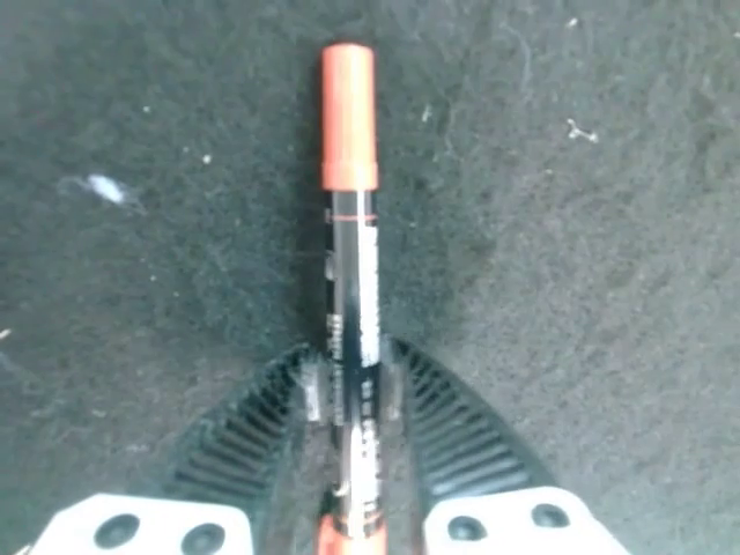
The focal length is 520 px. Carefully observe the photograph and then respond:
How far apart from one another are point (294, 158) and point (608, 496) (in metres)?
0.128

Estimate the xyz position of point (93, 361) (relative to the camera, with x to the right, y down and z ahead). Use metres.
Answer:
(-0.067, 0.019, 0.121)

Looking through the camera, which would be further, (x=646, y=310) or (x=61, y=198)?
(x=646, y=310)

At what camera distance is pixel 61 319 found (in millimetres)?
118

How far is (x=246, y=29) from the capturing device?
0.367ft

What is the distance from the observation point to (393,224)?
128mm

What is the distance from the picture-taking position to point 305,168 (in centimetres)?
12.2

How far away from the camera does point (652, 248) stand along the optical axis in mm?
141

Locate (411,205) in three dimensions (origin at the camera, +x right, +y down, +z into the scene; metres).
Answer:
(0.007, -0.018, 0.127)

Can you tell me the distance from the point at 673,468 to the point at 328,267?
120 mm

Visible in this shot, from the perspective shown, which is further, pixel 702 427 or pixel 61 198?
pixel 702 427

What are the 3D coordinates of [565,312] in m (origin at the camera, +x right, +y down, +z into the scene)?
(0.049, 0.009, 0.139)

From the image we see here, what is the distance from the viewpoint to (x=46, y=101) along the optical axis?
0.359 ft

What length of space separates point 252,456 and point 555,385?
0.086 m

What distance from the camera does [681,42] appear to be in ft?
0.428

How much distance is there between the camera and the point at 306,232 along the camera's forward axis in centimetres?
12.4

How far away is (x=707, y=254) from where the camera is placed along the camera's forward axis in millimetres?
144

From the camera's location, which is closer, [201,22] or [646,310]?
[201,22]

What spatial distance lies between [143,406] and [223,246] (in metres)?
0.042

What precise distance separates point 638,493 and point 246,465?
4.71 inches

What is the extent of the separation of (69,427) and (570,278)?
0.421ft
